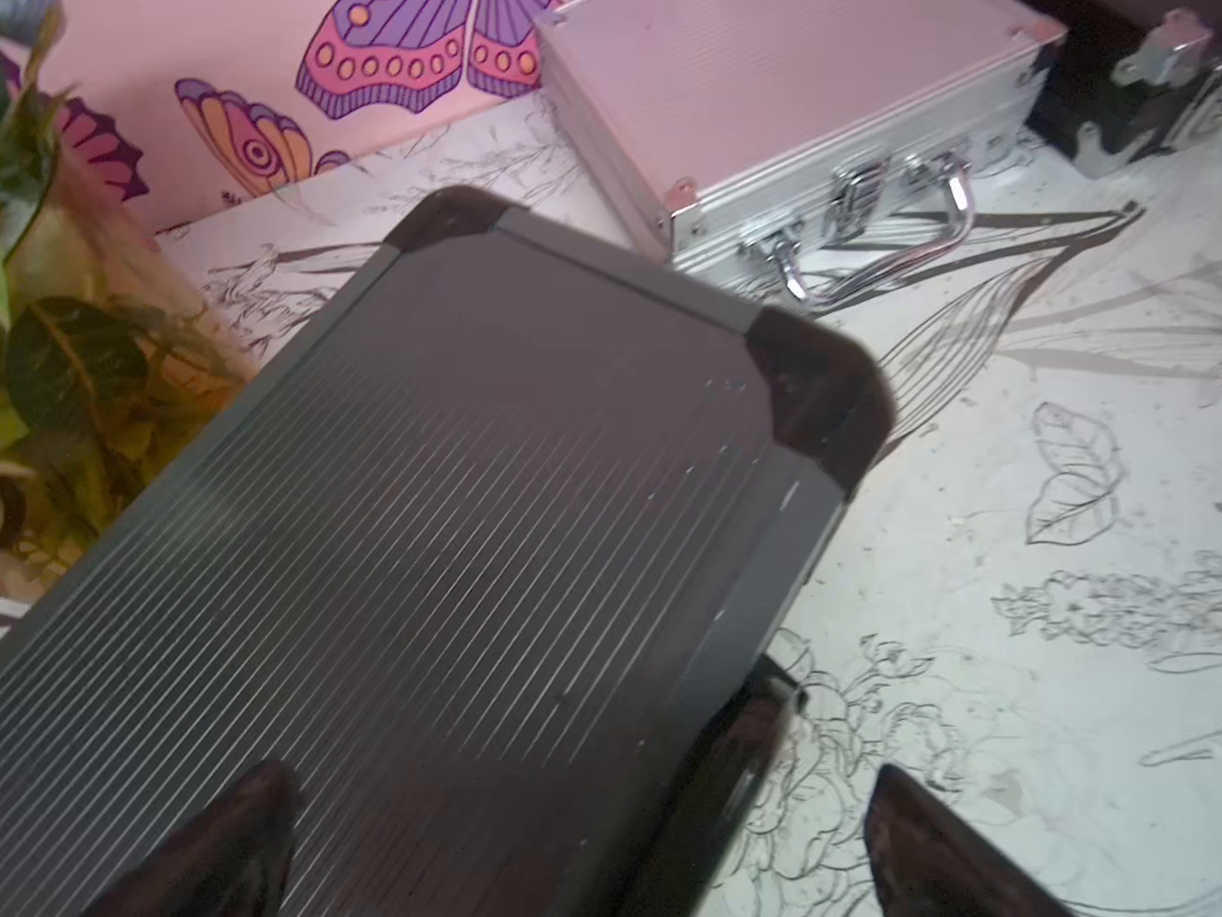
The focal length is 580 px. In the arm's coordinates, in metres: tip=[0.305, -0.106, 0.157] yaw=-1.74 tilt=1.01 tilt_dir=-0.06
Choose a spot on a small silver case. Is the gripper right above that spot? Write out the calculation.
Small silver case: at (771, 101)
Spot straight below the gripper: (623, 806)
Error right in the image ≈ 0.087 m
Error up in the image ≈ 0.298 m
Image right, in the arm's axes = (cos(yaw), sin(yaw)) = (cos(-1.74), sin(-1.74)) = (-0.168, -0.986)
Image up, in the arm's axes = (-sin(yaw), cos(yaw)) = (0.986, -0.168)
Move = error right × image right + error up × image up = 0.087 × (-0.168, -0.986) + 0.298 × (0.986, -0.168) = (0.279, -0.136) m
Goal = tip + move = (0.305, -0.106) + (0.279, -0.136) = (0.584, -0.242) m
Length of the move = √(0.279² + (-0.136)²) = 0.310 m
Lined up (within 0.02 m)? 0.310 ≥ 0.02, so no
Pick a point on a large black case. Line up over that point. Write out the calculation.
Large black case: at (1194, 40)
Spot straight below the gripper: (623, 806)
Error right in the image ≈ 0.266 m
Error up in the image ≈ 0.277 m
Image right, in the arm's axes = (cos(yaw), sin(yaw)) = (cos(-1.74), sin(-1.74)) = (-0.168, -0.986)
Image up, in the arm's axes = (-sin(yaw), cos(yaw)) = (0.986, -0.168)
Move = error right × image right + error up × image up = 0.266 × (-0.168, -0.986) + 0.277 × (0.986, -0.168) = (0.228, -0.309) m
Goal = tip + move = (0.305, -0.106) + (0.228, -0.309) = (0.533, -0.415) m
Length of the move = √(0.228² + (-0.309)²) = 0.384 m
Already lined up (within 0.02 m)? 0.384 ≥ 0.02, so no
